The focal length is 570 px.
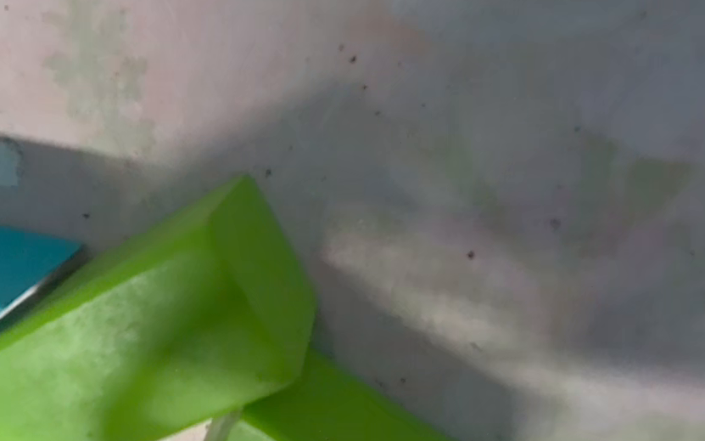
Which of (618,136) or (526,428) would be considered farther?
(526,428)

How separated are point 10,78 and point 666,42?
123mm

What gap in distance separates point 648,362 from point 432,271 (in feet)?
0.146

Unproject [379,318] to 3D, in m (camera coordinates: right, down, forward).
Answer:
(0.005, 0.019, 0.124)

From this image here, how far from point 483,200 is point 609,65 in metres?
0.030

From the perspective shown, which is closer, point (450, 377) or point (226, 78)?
point (226, 78)

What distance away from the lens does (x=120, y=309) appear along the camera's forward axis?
0.091 metres

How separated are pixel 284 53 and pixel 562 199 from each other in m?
0.058

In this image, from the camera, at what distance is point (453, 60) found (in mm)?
106

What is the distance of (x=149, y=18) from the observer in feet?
0.341

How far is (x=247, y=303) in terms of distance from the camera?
0.296 ft

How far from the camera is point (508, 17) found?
0.104 m

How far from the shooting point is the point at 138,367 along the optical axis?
0.311 ft

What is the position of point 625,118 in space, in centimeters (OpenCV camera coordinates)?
(4.7, -1.7, 10.9)

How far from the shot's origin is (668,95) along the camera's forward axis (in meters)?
0.108

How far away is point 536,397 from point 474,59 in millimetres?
66

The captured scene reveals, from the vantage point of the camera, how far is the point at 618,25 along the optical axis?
0.341 ft

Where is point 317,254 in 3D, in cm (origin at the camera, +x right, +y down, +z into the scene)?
(-0.8, 0.6, 11.9)

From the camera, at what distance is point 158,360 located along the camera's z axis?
0.310ft

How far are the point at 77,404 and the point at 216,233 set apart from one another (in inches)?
1.60
